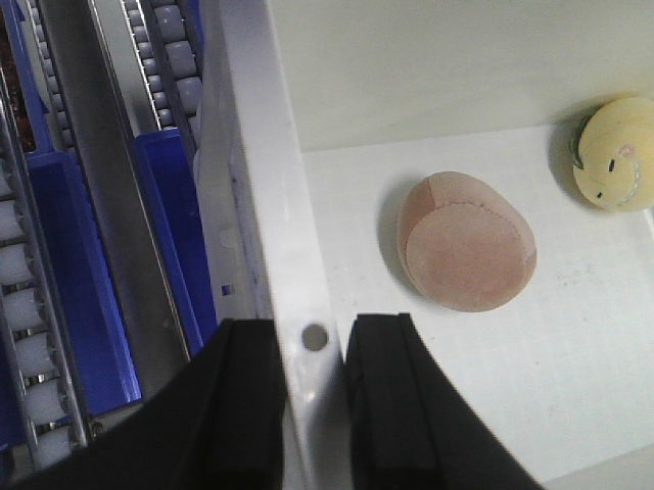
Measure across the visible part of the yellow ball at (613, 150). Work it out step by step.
Real size ≈ 8.1 cm
Edge pixels: (613, 101), (613, 209)
Size in pixels = 209 - 101 = 108 px
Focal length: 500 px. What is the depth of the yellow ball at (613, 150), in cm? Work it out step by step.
Distance = focal length * real size / size in pixels = 500 * 8.1 / 108 = 37.5 cm
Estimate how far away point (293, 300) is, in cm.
10.3
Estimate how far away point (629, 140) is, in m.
0.362
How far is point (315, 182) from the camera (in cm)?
36.7
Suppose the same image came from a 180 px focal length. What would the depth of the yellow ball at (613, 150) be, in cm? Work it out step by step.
Distance = focal length * real size / size in pixels = 180 * 8.1 / 108 = 13.5 cm
